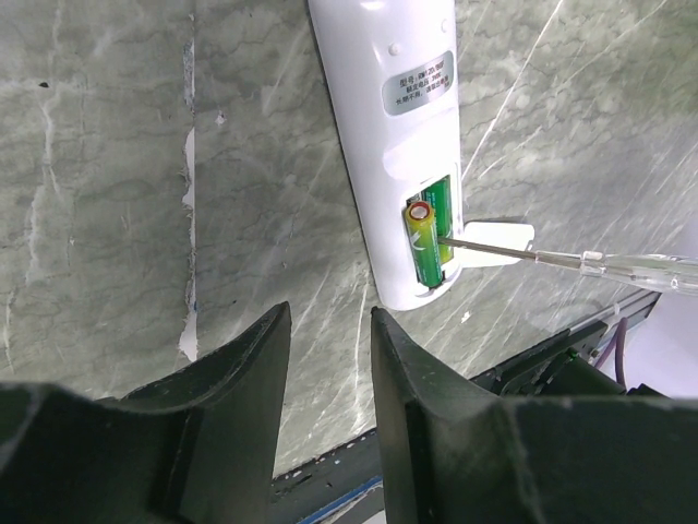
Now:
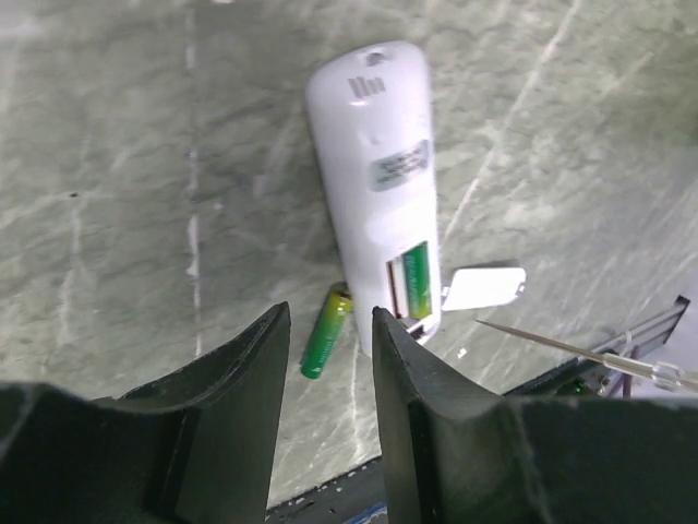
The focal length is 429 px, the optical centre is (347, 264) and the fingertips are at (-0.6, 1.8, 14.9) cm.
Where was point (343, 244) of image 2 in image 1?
[356, 178]
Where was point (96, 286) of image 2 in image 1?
[73, 209]
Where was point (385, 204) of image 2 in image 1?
[404, 130]
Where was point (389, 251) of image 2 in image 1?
[408, 187]
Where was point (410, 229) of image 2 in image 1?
[431, 161]
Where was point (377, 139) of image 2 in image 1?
[396, 48]
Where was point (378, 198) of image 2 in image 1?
[396, 122]
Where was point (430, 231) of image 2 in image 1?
[452, 164]
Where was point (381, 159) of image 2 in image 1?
[400, 75]
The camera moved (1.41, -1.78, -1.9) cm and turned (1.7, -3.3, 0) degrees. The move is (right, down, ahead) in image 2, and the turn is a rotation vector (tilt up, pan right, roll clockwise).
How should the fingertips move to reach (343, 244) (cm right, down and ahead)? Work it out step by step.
Same point in image 1: (356, 178)
Lens distortion: small
Corrected for the turn = (356, 178) rotated by (-1.7, 3.3, 0) degrees = (381, 191)
Disparity in y = 191 - 244 = -53 px
Pixels from centre = 191 - 264 = -73 px
Depth = (focal length × move down - pixels from centre × move ahead) / disparity = (429 × (-1.78) - (-73) × (-1.9)) / (-53) = (-763.62 - 138.7) / (-53) = -902.32 / (-53) = 17.0 cm
Right of the camera = (x - centre x) × depth / focal length = (343 - 347) × 17.0 / 429 = -0.2 cm
Down from the camera = (y - centre y) × depth / focal length = (244 - 264) × 17.0 / 429 = -0.8 cm
From the fingertips = (right, down, depth) - fingertips = (-0.2, -0.8, 17.0) - (-0.6, 1.8, 14.9) = (0.4, -2.6, 2.1) cm
Between the fingers? no
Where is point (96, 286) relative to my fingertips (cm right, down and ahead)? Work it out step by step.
Same point in image 1: (73, 209)
Lens distortion: small
Corrected for the turn = (73, 209) rotated by (-1.7, 3.3, 0) degrees = (107, 224)
Disparity in y = 224 - 286 = -62 px
Pixels from centre = 224 - 264 = -40 px
Depth = (focal length × move down - pixels from centre × move ahead) / disparity = (429 × (-1.78) - (-40) × (-1.9)) / (-62) = (-763.62 - 76) / (-62) = -839.62 / (-62) = 13.5 cm
Right of the camera = (x - centre x) × depth / focal length = (96 - 347) × 13.5 / 429 = -7.9 cm
Down from the camera = (y - centre y) × depth / focal length = (286 - 264) × 13.5 / 429 = 0.7 cm
From the fingertips = (right, down, depth) - fingertips = (-7.9, 0.7, 13.5) - (-0.6, 1.8, 14.9) = (-7.3, -1.1, -1.4) cm
Between the fingers? no
